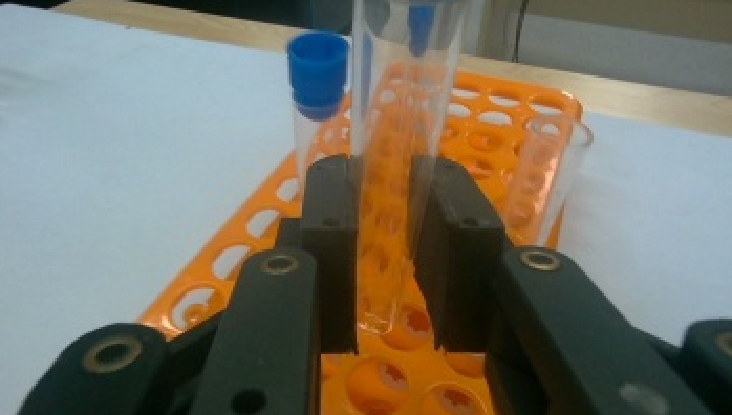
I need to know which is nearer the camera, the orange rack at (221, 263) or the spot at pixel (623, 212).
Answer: orange rack at (221, 263)
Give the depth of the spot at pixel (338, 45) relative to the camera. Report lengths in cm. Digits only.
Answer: 11.6
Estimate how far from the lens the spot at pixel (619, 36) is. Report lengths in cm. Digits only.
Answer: 142.5
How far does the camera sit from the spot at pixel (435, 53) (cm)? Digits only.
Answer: 6.4
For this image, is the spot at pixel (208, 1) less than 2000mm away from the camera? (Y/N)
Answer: Y
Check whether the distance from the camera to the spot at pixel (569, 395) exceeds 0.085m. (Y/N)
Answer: N
